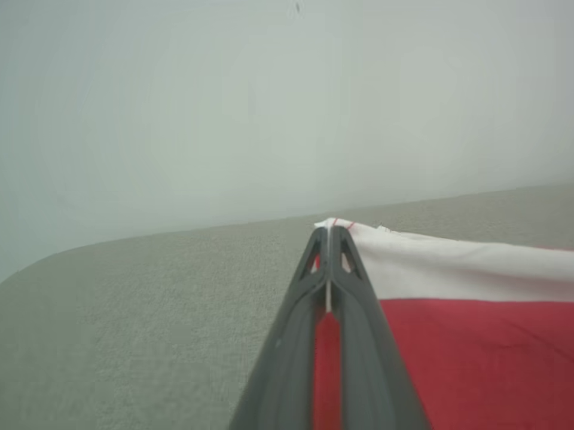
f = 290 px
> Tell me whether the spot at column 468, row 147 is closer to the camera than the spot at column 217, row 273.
no
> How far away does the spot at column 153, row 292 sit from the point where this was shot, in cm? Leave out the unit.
27.9
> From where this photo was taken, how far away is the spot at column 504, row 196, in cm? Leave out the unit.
35.4
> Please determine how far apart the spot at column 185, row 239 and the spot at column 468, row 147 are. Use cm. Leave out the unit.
48.1
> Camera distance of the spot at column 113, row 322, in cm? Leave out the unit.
25.2
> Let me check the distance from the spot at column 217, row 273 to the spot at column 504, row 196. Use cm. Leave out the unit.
37.5
